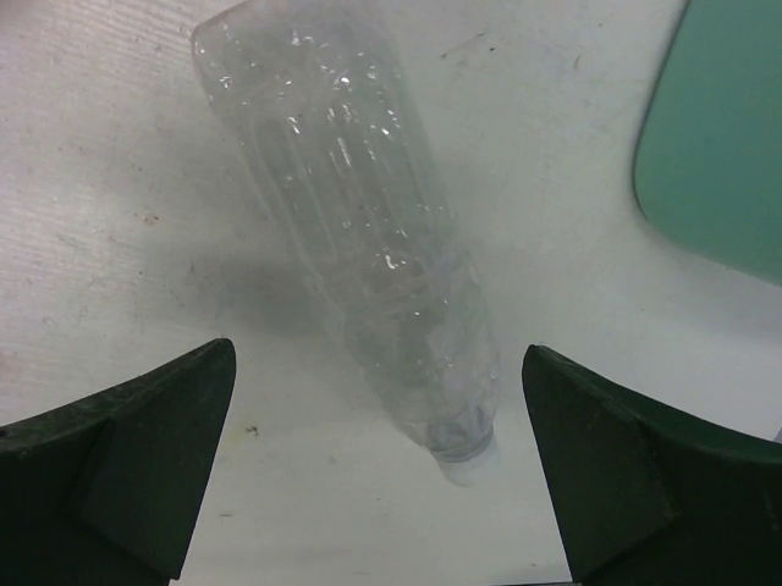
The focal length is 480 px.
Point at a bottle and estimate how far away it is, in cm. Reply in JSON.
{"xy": [299, 76], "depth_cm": 17.7}
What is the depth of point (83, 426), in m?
0.079
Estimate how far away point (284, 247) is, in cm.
19.7
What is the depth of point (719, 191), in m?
0.195
